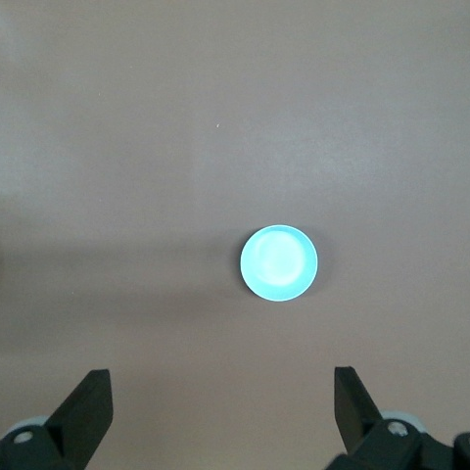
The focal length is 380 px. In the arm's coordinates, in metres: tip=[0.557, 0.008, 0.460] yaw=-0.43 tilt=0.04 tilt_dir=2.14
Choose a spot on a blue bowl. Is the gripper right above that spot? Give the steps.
Blue bowl: at (279, 257)
Where the gripper would land: (247, 247)
Error right in the picture ≈ 0.052 m
Error up in the picture ≈ -0.017 m
Picture right, in the arm's axes = (cos(yaw), sin(yaw)) = (cos(-0.43), sin(-0.43)) = (0.909, -0.417)
Picture up, in the arm's axes = (-sin(yaw), cos(yaw)) = (0.417, 0.909)
Move = error right × picture right + error up × picture up = 0.052 × (0.909, -0.417) + (-0.017) × (0.417, 0.909) = (0.040, -0.037) m
New position = tip + move = (0.557, 0.008) + (0.040, -0.037) = (0.597, -0.029) m
Distance to move = √(0.040² + (-0.037)²) = 0.054 m
Lined up (within 0.02 m)? 0.054 ≥ 0.02, so no
